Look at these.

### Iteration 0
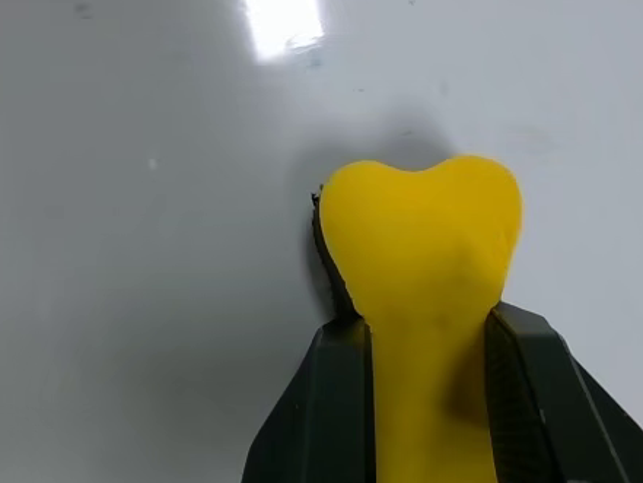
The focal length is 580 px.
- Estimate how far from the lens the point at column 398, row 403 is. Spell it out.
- nine centimetres
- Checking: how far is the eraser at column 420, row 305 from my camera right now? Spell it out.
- nine centimetres
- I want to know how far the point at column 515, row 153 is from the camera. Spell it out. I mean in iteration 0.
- eleven centimetres

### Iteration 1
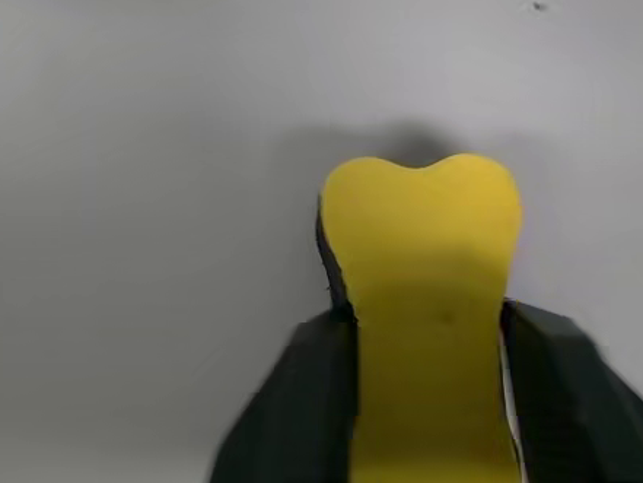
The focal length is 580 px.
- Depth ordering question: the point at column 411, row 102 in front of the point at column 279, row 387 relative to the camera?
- no
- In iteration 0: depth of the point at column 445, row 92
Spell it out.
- eleven centimetres
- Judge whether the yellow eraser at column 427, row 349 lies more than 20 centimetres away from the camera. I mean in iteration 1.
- no
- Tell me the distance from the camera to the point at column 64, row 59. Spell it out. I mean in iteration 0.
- ten centimetres
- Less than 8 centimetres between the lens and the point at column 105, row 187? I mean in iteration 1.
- no
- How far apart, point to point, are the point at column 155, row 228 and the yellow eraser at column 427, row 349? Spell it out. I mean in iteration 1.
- six centimetres
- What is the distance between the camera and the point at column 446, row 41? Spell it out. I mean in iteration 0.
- eleven centimetres
